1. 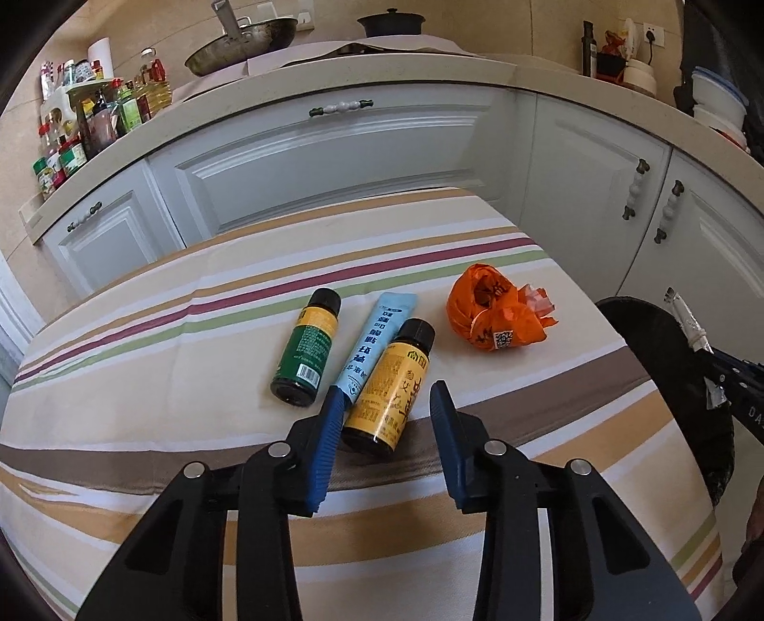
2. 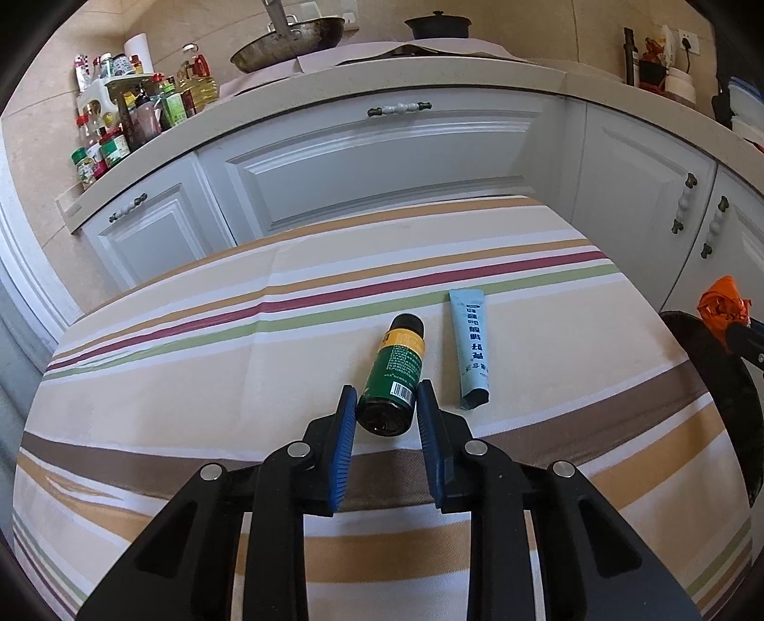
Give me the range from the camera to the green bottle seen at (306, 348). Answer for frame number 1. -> approx. 14.2 centimetres
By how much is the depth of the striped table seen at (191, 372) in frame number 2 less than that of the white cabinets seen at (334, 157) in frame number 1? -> 33.7 centimetres
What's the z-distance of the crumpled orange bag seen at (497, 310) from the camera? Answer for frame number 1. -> approx. 13.7 centimetres
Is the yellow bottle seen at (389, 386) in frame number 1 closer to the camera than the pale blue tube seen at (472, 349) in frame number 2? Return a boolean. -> true
